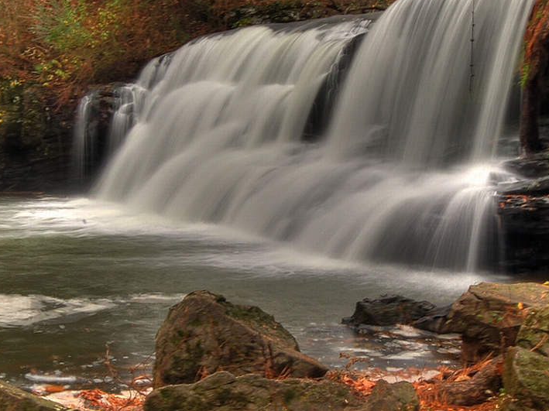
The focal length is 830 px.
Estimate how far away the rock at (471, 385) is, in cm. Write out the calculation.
Endpoints: (439, 395), (503, 364)
Real span ~ 38.3 cm
Apparent span = sqrt((503 - 439)**2 + (395 - 364)**2) = 71 px
Depth = focal length * real span / apparent span = 830 * 38.3 / 71 = 447.7 cm
